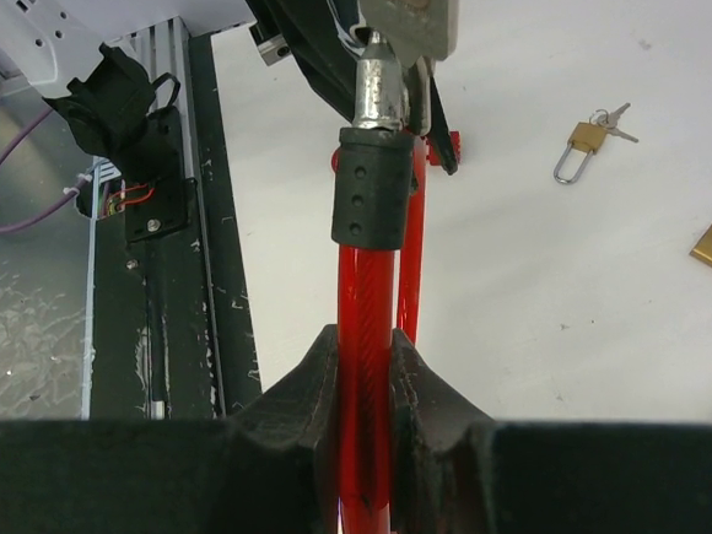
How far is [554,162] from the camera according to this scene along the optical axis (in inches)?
18.93

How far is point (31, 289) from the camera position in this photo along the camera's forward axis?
532 mm

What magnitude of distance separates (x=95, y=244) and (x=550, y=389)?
0.494m

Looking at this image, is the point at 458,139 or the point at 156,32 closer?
the point at 458,139

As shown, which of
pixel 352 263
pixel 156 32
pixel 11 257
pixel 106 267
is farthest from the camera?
pixel 156 32

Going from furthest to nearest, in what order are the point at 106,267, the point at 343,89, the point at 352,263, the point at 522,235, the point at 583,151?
the point at 106,267 → the point at 583,151 → the point at 522,235 → the point at 343,89 → the point at 352,263

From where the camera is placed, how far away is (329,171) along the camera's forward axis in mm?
534

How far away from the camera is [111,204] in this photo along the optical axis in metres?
0.573

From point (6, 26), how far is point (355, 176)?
1.449ft

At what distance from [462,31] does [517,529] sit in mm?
664

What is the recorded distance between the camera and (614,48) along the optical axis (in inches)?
21.25

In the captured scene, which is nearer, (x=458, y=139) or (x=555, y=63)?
(x=458, y=139)

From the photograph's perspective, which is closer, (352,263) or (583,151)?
(352,263)

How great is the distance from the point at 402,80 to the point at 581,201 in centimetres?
40.8

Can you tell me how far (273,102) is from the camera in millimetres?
607

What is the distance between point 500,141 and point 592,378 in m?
0.261

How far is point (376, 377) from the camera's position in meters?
0.111

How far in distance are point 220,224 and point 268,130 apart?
133mm

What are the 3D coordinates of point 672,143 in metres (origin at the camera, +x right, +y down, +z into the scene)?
(0.313, -0.123, 0.466)

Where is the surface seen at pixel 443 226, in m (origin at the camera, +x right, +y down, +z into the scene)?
(0.086, -0.039, 0.470)

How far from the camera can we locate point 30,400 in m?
0.463

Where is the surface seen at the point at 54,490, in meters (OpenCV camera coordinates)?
(-0.020, 0.015, 0.032)

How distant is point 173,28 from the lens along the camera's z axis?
73.1 cm
